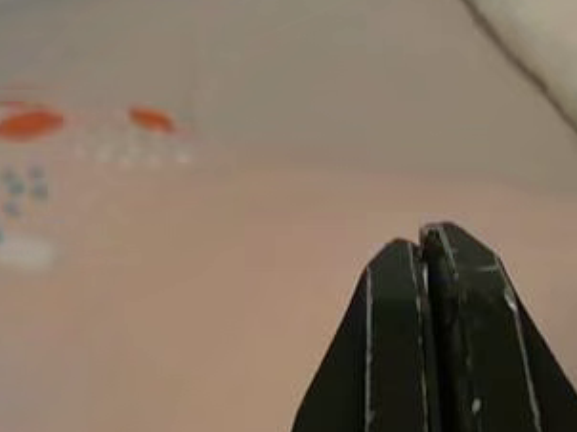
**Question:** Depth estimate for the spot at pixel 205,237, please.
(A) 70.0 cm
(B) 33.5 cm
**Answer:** (B) 33.5 cm

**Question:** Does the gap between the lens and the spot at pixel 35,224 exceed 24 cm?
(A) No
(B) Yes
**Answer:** (B) Yes

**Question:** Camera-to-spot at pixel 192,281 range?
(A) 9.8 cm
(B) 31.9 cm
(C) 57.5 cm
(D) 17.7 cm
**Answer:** (B) 31.9 cm

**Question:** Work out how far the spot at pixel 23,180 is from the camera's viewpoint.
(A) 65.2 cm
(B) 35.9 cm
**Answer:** (B) 35.9 cm

